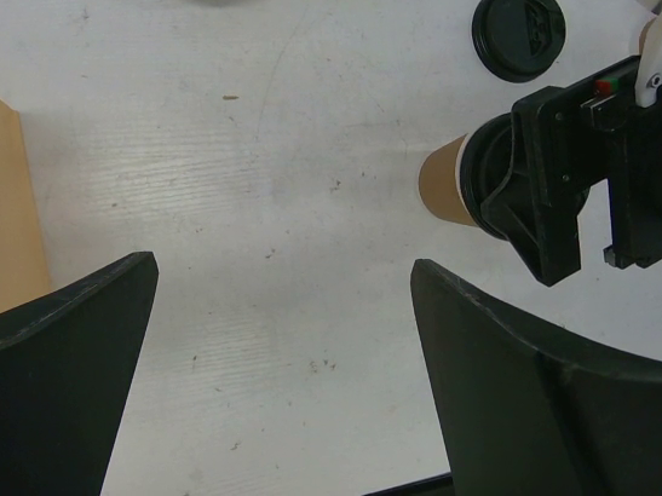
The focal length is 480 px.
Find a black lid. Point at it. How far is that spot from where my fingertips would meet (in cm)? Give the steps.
Where the fingertips would meet: pixel (281, 265), depth ≈ 14.9 cm
Black lid: pixel (519, 24), depth ≈ 42.7 cm
Ahead = object depth − fingertip depth = 42.7 − 14.9 = 27.8 cm
Right of the fingertips ≈ 20.6 cm
Down from the fingertips ≈ -18.6 cm
Straight-line distance = √(ahead² + right² + down²) = √(27.8² + 20.6² + (-18.6)²) = 39.3 cm
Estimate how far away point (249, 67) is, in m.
0.389
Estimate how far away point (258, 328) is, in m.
0.385
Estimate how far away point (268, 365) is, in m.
0.386
